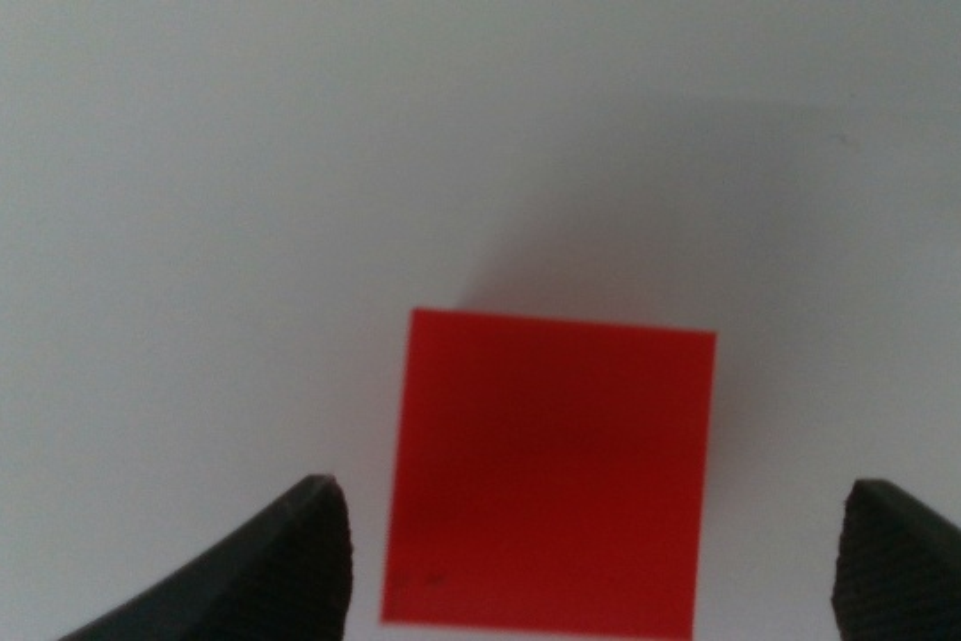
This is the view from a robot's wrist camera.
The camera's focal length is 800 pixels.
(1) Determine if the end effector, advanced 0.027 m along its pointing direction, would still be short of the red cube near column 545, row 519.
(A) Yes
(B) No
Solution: (B) No
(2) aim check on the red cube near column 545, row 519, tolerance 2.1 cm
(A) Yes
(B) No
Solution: (A) Yes
